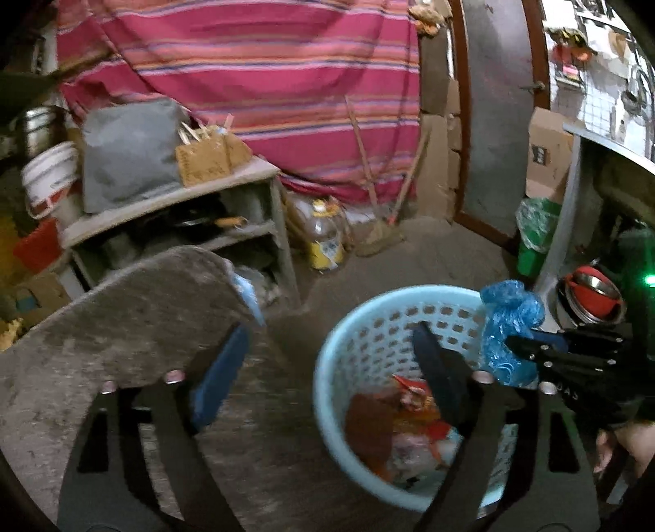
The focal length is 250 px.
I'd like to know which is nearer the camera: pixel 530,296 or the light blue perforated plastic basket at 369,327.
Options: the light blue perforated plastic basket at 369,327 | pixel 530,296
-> pixel 530,296
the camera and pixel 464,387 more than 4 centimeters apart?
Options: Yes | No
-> Yes
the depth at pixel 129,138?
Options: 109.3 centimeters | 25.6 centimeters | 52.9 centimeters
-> 52.9 centimeters
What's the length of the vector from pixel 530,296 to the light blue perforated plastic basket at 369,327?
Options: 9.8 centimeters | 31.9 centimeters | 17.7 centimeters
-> 17.7 centimeters
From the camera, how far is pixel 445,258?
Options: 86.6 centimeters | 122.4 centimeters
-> 122.4 centimeters
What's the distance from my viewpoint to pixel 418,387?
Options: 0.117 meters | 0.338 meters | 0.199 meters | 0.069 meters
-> 0.338 meters
